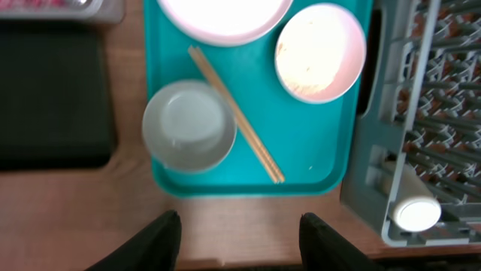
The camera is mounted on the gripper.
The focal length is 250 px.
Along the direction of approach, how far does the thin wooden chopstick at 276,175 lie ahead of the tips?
253 mm

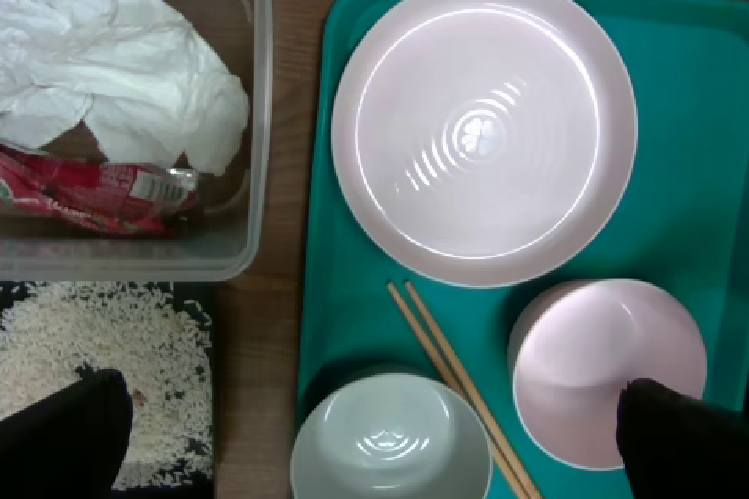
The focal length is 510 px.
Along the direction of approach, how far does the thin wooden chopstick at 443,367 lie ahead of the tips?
191 mm

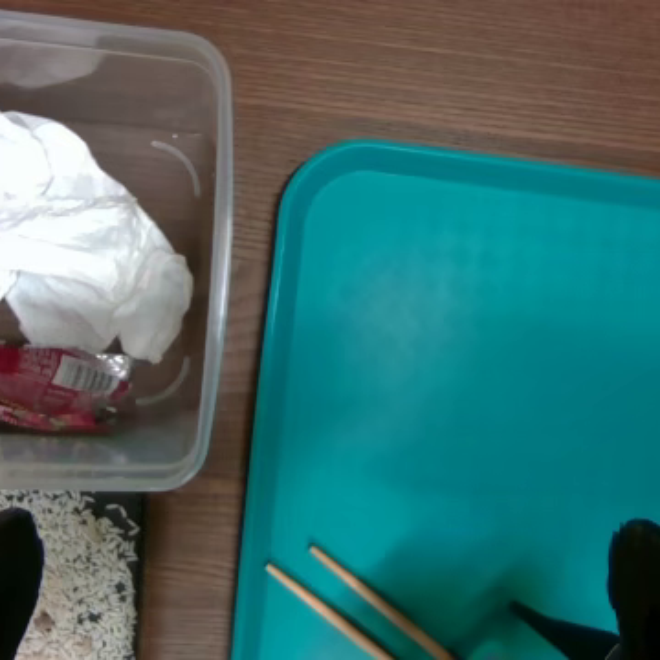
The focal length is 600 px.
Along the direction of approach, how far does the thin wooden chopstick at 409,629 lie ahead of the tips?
166 mm

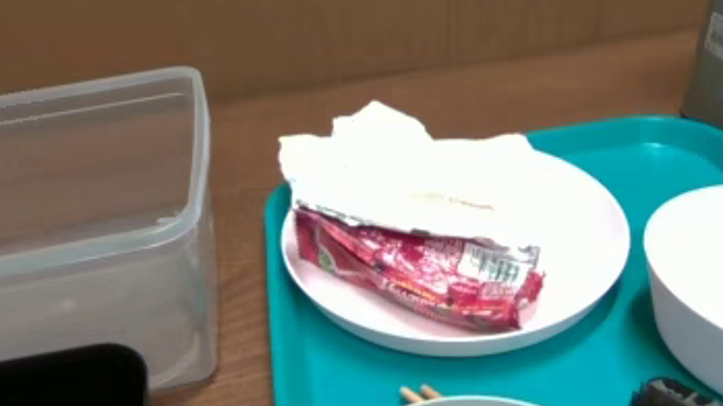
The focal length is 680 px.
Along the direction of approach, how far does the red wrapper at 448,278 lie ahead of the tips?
203 mm

